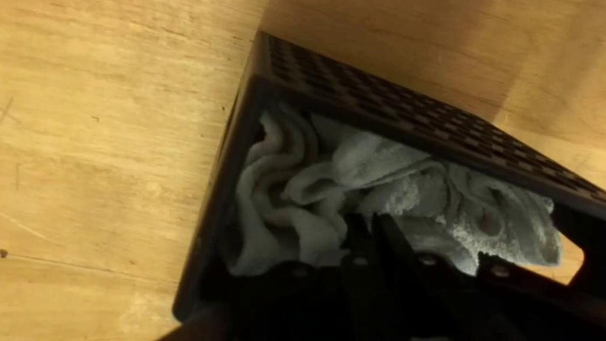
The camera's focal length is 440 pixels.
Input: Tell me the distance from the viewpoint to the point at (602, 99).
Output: approx. 260 mm
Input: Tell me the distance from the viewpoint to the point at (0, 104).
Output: approx. 231 mm
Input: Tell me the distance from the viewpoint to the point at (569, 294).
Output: approx. 111 mm
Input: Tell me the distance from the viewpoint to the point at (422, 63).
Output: approx. 243 mm
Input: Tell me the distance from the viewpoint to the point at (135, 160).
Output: approx. 249 mm
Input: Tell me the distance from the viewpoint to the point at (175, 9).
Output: approx. 221 mm
